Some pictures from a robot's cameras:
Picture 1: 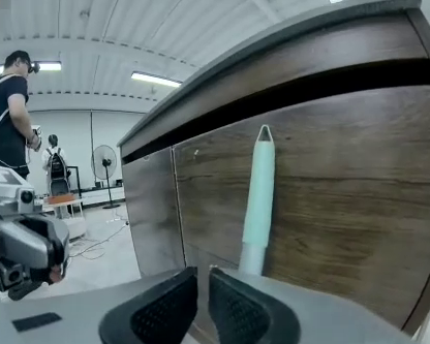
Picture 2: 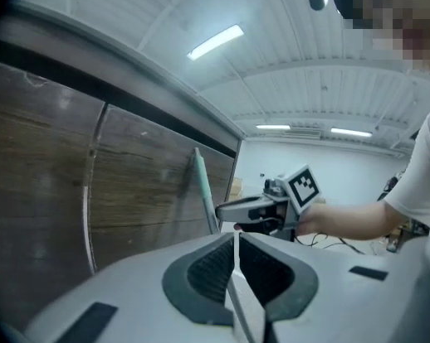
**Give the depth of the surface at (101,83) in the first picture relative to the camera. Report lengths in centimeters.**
301.6

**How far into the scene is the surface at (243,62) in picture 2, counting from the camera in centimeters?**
204.0

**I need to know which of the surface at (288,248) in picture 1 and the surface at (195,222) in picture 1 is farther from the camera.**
surface at (195,222) in picture 1

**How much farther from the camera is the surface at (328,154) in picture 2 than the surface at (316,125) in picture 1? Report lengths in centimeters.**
318.1

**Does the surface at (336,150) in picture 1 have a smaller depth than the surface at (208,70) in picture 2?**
Yep

